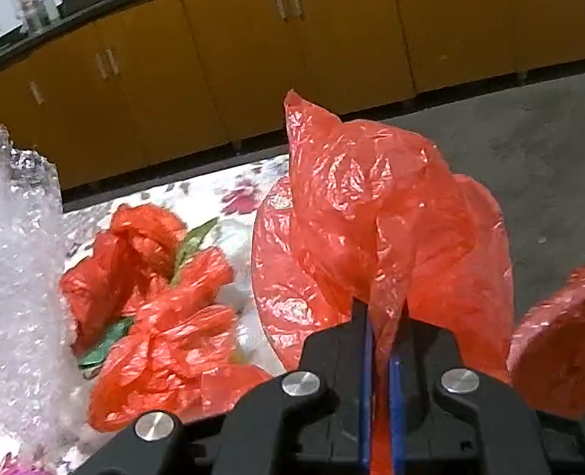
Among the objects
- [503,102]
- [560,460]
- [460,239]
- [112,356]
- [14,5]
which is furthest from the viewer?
[14,5]

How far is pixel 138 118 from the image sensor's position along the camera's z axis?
1.804 metres

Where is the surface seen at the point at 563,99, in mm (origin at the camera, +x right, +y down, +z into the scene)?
(977, -491, 1459)

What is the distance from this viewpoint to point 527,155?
1276 millimetres

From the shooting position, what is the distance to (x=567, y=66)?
1595 mm

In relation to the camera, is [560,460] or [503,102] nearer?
[560,460]

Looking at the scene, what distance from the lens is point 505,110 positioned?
4.995 feet

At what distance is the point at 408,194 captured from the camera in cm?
10.7

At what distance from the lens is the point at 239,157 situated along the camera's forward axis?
6.163ft

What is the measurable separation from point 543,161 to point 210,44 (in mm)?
1215

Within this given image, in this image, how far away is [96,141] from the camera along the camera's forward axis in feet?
6.155

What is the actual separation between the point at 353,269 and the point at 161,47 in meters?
1.752

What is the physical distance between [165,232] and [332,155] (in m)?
0.339

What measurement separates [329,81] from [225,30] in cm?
43.2

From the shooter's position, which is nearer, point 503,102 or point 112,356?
point 112,356

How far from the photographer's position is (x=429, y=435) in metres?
0.072

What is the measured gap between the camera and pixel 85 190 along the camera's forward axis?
81.06 inches

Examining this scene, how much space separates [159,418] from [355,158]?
0.076m

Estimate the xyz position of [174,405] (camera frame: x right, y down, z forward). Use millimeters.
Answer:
(-71, 99, 260)

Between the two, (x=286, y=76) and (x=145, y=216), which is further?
(x=286, y=76)

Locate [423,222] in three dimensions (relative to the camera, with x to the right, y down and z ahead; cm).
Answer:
(3.0, -0.3, 10.6)

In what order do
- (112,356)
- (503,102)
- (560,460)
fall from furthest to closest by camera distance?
(503,102) > (112,356) > (560,460)

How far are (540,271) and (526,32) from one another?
3.479 feet
